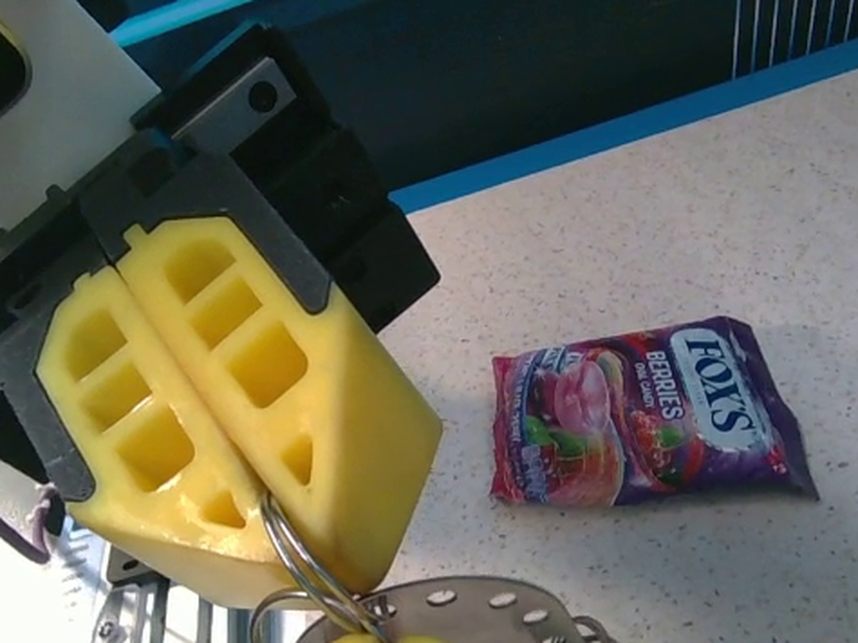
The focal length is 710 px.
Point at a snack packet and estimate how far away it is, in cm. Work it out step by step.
Pixel: (634, 418)
Edges: (496, 418), (784, 405)
Size in pixels = √((784 - 496)² + (418 - 405)²) = 288 px
True size ≈ 16.0 cm
Distance from the camera = focal length · true size / size in pixels = 710 · 16.0 / 288 = 39.4 cm
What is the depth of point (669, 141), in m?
0.63
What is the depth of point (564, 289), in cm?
52.5
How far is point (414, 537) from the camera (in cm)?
40.6
